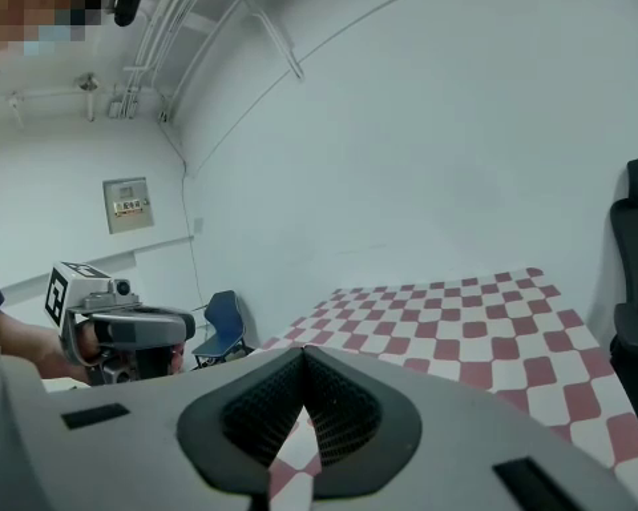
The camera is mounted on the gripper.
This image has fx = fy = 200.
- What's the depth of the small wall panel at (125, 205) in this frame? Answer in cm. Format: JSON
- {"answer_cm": 154.4}
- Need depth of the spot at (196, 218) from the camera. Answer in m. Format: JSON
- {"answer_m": 1.965}
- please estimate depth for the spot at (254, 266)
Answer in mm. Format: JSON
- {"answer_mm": 1557}
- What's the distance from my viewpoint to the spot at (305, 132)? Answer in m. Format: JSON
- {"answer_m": 0.984}
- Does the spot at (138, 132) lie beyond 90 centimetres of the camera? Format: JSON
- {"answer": true}
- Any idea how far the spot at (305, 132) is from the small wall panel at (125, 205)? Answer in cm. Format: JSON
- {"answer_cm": 204.4}
